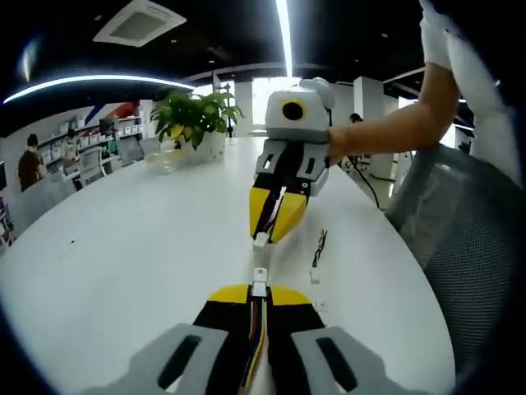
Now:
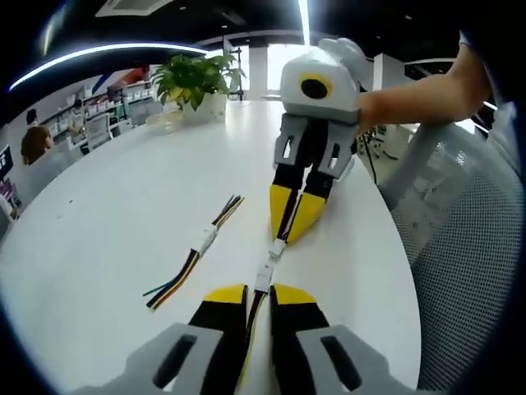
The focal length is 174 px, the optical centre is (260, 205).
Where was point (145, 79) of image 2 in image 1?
[135, 114]
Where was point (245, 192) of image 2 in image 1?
hidden
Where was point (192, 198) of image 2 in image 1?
[222, 245]
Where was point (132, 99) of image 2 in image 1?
[123, 134]
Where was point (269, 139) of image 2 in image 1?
hidden
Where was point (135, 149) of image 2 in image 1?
[136, 188]
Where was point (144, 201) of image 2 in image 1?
[165, 248]
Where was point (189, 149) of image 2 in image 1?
[198, 191]
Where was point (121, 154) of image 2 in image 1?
[121, 192]
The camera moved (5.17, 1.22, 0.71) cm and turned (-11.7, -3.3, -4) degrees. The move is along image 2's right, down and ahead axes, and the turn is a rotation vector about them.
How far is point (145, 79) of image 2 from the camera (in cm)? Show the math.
In image 1: (135, 114)
Lens distortion: too large to triangulate
Depth by eye ≈ 386.9 cm
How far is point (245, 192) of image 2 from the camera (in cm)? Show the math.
In image 1: hidden, so can't triangulate
Depth by eye ≈ 23.0 cm
